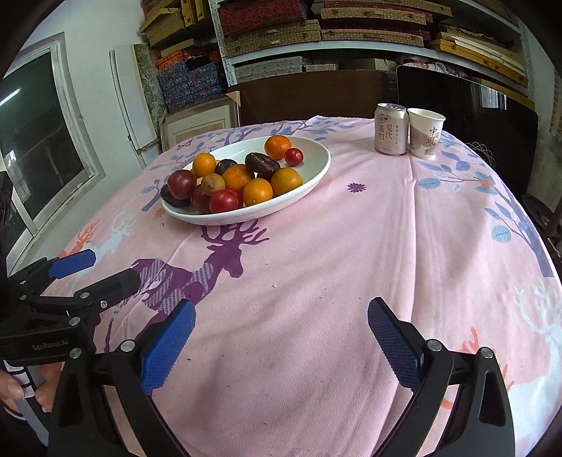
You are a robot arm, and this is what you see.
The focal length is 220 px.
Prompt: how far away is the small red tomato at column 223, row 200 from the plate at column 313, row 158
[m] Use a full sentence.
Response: The Euclidean distance from the plate at column 313, row 158 to the small red tomato at column 223, row 200 measures 0.172 meters.

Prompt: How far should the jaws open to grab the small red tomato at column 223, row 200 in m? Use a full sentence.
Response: A grasp on the small red tomato at column 223, row 200 requires a jaw opening of about 0.031 meters.

